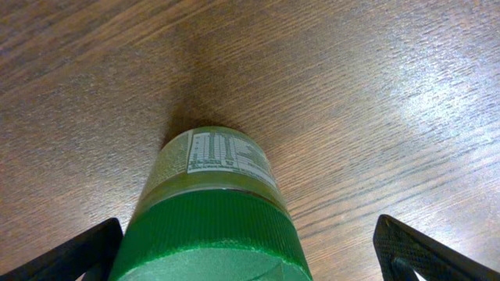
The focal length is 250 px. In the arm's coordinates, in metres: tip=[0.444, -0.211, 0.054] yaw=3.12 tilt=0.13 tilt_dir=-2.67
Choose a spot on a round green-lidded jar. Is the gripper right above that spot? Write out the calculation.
Round green-lidded jar: pixel (211, 232)
Where the gripper would land: (237, 159)
Offset right in the picture ~ -0.012 m
Offset up in the picture ~ 0.020 m, ignoring height (the point only appears below the landing spot because of the viewpoint)
Picture right, in the arm's axes = (cos(yaw), sin(yaw)) = (cos(3.12), sin(3.12)) = (-1.000, 0.022)
Picture up, in the arm's axes = (-sin(yaw), cos(yaw)) = (-0.022, -1.000)
Move = offset right * picture right + offset up * picture up = -0.012 * (-1.000, 0.022) + 0.020 * (-0.022, -1.000) = (0.012, -0.020) m
Target = tip + move = (0.444, -0.211) + (0.012, -0.020) = (0.456, -0.231) m
Length of the move = sqrt(0.012**2 + (-0.020)**2) = 0.023 m
Lined up (within 0.02 m)? 0.023 >= 0.02, so no
